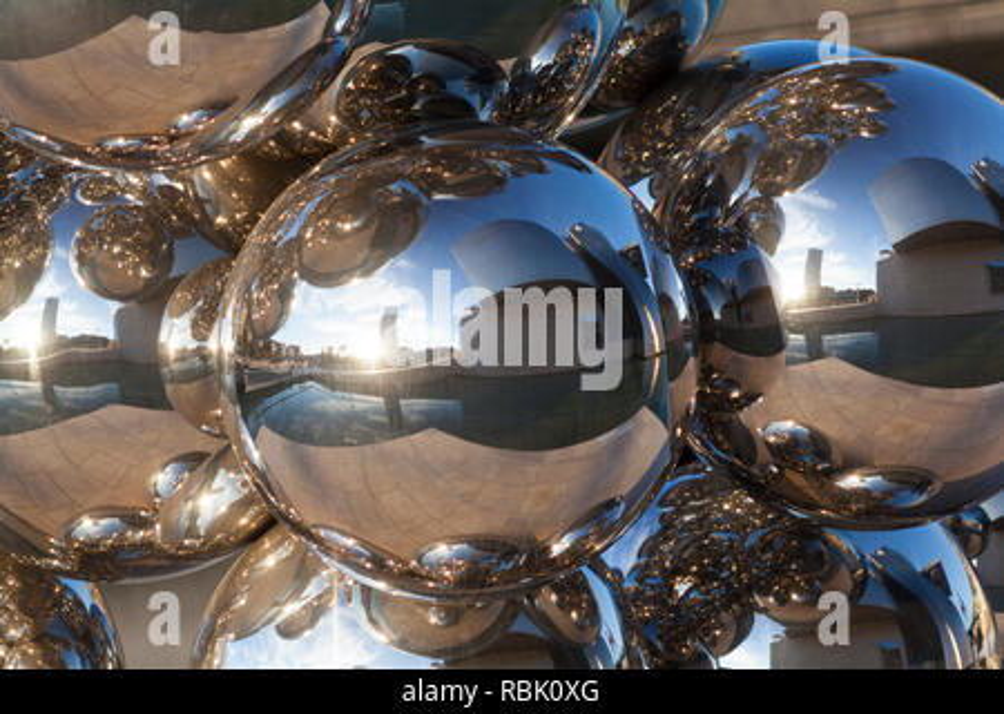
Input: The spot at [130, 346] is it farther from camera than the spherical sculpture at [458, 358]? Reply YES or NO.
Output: YES
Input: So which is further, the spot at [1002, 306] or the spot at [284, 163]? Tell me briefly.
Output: That's the spot at [284, 163].
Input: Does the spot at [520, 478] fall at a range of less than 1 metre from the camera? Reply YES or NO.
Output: NO
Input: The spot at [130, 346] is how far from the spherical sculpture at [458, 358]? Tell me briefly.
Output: That's roughly 1.15 metres.
